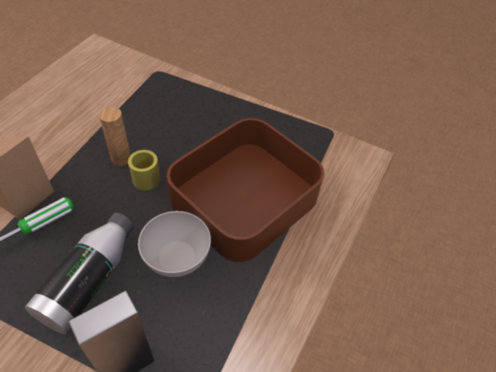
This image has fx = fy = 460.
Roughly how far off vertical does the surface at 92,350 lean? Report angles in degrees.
0°
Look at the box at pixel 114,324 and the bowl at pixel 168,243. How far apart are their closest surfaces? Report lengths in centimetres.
7 cm
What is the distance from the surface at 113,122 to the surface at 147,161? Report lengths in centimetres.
7 cm
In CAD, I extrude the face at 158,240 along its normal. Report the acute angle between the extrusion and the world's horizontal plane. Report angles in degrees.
40°
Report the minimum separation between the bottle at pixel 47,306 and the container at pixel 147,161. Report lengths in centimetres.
6 cm
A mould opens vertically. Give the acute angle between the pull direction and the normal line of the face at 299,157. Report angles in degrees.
90°
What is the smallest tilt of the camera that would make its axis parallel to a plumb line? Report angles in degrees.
38°
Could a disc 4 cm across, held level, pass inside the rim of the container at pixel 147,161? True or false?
False
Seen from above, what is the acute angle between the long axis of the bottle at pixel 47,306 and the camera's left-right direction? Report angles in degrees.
65°
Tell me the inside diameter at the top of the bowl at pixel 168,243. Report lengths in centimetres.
8 cm
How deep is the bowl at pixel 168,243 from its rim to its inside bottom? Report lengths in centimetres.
4 cm
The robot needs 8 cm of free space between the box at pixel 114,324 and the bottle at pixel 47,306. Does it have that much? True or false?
False
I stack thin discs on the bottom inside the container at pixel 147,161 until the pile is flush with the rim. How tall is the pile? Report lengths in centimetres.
4 cm
